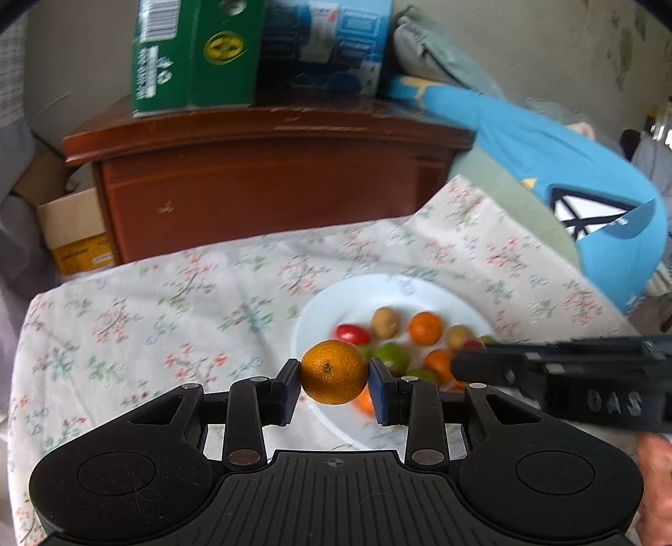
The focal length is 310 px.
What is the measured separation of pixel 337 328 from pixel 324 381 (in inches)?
5.14

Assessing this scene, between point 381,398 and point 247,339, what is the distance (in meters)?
0.18

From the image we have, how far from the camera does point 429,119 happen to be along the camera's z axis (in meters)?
0.34

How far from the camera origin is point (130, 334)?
24.3 cm

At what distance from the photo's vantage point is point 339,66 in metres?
0.43

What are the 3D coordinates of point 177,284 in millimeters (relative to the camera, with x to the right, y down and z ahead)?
(-166, -6, 296)

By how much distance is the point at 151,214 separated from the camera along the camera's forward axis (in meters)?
0.27

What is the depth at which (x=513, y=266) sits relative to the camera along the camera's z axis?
0.35m

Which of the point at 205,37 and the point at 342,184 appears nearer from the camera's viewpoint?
the point at 205,37

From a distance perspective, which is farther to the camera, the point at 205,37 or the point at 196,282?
the point at 196,282

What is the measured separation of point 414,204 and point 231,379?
13.50 inches

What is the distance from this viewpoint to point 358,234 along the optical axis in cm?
41.0

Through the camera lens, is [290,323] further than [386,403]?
Yes

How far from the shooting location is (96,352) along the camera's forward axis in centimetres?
21.9

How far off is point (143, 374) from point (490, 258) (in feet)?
1.36

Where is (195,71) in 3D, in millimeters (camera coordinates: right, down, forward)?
(-119, -185, 197)

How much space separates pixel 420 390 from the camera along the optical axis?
0.10m

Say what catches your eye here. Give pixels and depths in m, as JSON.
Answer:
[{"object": "green box", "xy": [193, 55], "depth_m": 0.186}, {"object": "orange mandarin", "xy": [333, 371], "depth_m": 0.136}, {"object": "white plate", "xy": [331, 303], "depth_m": 0.297}, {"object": "cardboard box", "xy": [71, 227], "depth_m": 0.320}, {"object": "floral tablecloth", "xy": [167, 318], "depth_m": 0.264}, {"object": "brown wooden cabinet", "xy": [269, 185], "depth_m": 0.318}]
